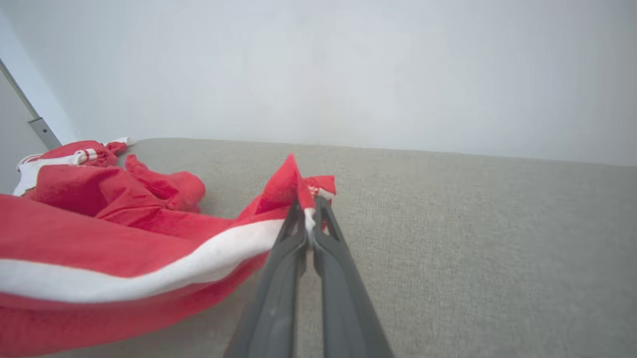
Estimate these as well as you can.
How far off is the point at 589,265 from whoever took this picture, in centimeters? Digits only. 18.2
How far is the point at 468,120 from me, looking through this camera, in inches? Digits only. 17.9
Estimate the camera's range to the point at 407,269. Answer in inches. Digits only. 7.7
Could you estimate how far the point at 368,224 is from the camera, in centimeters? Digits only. 23.9
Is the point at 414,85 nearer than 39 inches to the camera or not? Yes
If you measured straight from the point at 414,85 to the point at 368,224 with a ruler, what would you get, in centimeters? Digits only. 34.5
